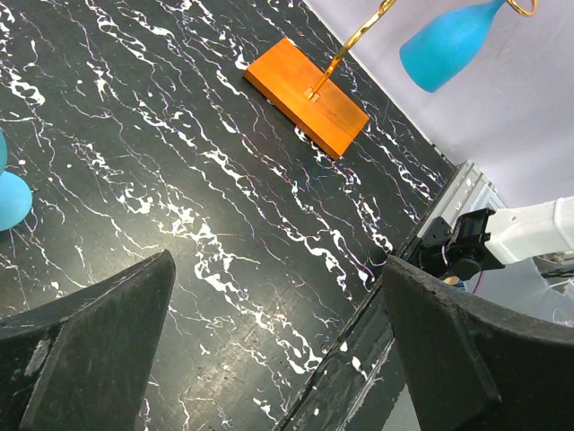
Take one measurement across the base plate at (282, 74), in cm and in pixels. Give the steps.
Physical size ~ 21.0 cm
Opposite edges: (262, 55), (353, 139)
Size in the image = sqrt((353 - 262)**2 + (139 - 55)**2) = 124 px
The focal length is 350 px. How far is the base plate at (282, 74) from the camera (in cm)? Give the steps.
Distance = focal length * physical size / size in the image = 350 * 21.0 / 124 = 59.3 cm
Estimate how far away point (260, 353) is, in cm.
45.4
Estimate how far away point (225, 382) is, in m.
0.425
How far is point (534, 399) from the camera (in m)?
0.060
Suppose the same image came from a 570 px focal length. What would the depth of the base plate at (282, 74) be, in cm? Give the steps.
Distance = focal length * physical size / size in the image = 570 * 21.0 / 124 = 96.5 cm
